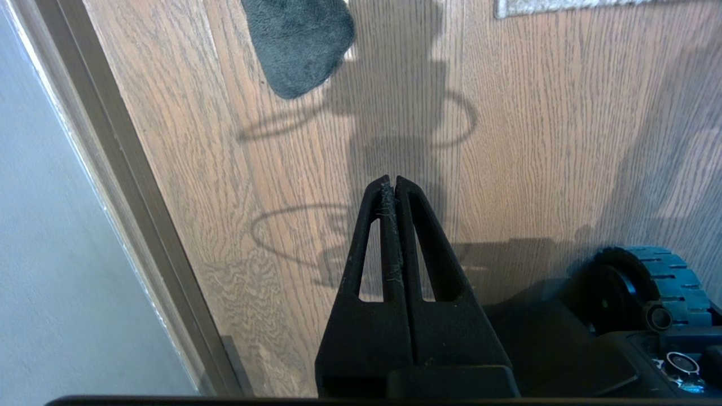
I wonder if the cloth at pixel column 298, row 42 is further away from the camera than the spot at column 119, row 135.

no

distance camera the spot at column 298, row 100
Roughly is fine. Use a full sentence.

The distance from the camera to the spot at column 298, row 100 is 40 centimeters.

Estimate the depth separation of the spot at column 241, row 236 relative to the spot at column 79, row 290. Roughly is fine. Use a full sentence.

The depth of the spot at column 241, row 236 minus the depth of the spot at column 79, row 290 comes out to 14 centimeters.

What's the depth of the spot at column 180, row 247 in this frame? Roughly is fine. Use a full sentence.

The distance between the lens and the spot at column 180, row 247 is 49 centimeters.

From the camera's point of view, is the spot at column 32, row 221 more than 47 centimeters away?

no

